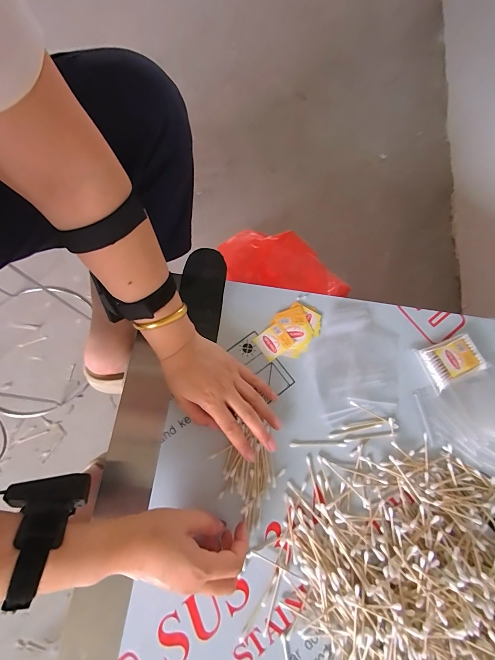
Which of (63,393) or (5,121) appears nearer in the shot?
(5,121)

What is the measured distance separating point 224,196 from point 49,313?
24.65 inches

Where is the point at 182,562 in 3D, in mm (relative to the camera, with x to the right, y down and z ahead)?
(-60, 215, 299)

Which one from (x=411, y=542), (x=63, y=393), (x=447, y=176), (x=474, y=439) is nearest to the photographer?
(x=411, y=542)

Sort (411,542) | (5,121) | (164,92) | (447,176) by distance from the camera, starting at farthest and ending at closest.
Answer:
(447,176), (411,542), (164,92), (5,121)

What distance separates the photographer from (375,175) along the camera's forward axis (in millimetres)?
1187

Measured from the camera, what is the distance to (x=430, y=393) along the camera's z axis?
17.21 inches

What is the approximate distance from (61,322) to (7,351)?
0.152 m

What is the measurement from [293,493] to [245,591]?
0.379 ft

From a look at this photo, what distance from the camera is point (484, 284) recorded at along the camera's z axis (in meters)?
1.221

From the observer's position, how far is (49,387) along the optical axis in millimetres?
848

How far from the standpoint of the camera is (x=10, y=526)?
10.57 inches

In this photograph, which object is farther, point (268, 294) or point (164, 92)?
point (268, 294)

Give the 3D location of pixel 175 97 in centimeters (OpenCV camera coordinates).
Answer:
(-7.6, -24.8, 34.4)

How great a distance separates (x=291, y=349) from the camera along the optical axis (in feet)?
1.450

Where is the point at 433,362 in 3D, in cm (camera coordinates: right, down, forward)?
(25.4, 4.4, 44.2)

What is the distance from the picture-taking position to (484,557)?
376mm

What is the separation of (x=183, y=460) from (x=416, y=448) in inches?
11.73

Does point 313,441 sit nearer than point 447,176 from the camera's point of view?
Yes

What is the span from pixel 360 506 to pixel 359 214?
114.1 cm

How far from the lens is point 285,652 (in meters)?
0.349

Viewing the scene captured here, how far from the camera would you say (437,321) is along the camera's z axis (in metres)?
0.475

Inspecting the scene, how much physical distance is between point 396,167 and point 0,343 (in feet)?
4.499
